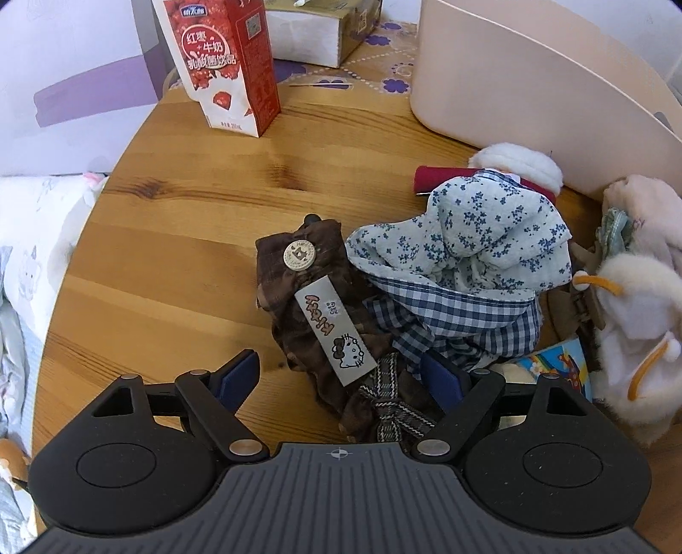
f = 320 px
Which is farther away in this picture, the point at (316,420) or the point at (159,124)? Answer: the point at (159,124)
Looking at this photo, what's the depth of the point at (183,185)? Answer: 20.6 cm
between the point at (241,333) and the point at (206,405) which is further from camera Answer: the point at (241,333)
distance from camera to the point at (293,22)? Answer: 20.0 cm
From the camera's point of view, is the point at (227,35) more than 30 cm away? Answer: no
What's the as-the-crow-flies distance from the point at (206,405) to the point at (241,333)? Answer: 10.3 cm
